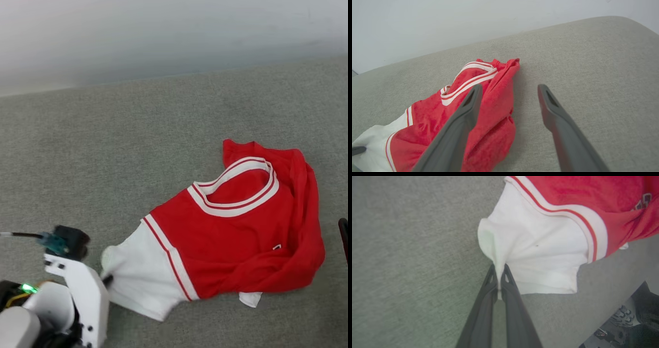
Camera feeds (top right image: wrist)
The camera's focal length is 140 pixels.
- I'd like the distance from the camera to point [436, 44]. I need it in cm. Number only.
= 67.7
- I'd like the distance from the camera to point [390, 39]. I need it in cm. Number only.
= 66.5
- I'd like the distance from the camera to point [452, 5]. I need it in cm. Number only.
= 54.3
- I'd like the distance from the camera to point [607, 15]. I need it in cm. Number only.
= 54.6
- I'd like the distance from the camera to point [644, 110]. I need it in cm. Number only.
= 18.5
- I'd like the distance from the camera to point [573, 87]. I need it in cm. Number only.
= 23.4
